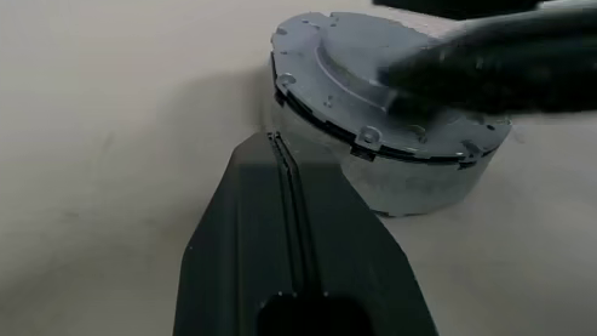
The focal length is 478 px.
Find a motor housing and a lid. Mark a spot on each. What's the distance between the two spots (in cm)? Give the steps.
Motor housing: pixel (415, 177), depth ≈ 14.5 cm
Lid: pixel (355, 75), depth ≈ 15.6 cm
Difference across the image ≈ 3.6 cm
Depth difference = 15.6 − 14.5 = 1.1 cm
Distance = √(difference across the image² + depth difference²) = √(3.6² + 1.1²) = 3.8 cm
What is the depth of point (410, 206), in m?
0.159
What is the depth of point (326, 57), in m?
0.167
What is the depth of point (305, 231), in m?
0.066
